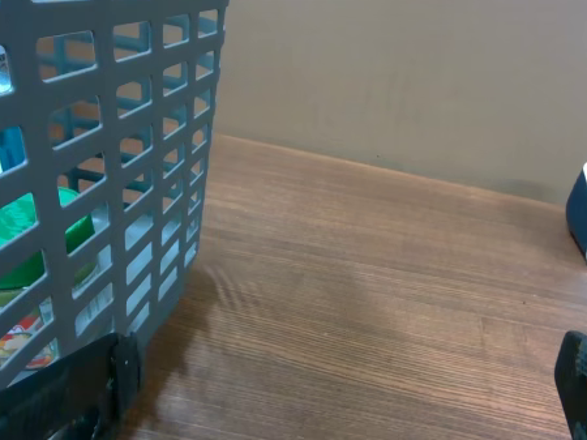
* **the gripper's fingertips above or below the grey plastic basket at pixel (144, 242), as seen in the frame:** Below.
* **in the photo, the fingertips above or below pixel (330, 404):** Above.
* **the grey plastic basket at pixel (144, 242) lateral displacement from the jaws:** Left: 10.5 centimeters.
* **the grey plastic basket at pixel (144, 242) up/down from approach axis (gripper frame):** Down: 4.1 centimeters.
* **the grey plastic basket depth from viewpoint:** 21.9 centimeters.
